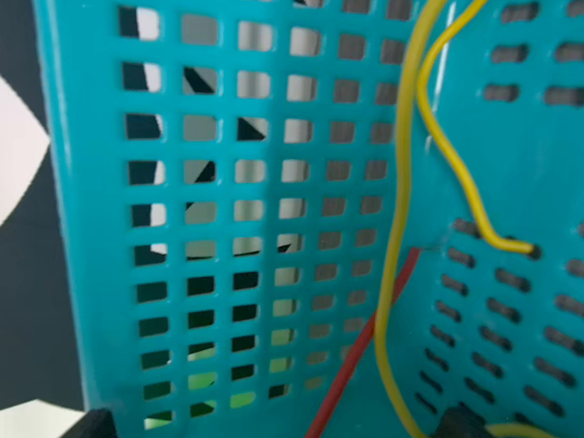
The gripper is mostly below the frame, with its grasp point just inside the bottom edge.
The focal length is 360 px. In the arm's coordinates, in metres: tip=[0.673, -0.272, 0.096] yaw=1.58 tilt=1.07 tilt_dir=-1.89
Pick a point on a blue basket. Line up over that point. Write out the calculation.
Blue basket: pixel (224, 32)
Where the gripper would land: (411, 368)
Offset right in the picture ≈ -0.008 m
Offset up in the picture ≈ 0.093 m
Picture right, in the arm's axes = (cos(yaw), sin(yaw)) = (cos(1.58), sin(1.58)) = (-0.009, 1.000)
Picture up, in the arm's axes = (-sin(yaw), cos(yaw)) = (-1.000, -0.009)
Move = offset right × picture right + offset up × picture up = -0.008 × (-0.009, 1.000) + 0.093 × (-1.000, -0.009) = (-0.093, -0.009) m
New position = tip + move = (0.673, -0.272) + (-0.093, -0.009) = (0.580, -0.281) m
Distance to move = √((-0.093)² + (-0.009)²) = 0.093 m
Lined up to begin with (within 0.02 m)? 0.093 ≥ 0.02, so no
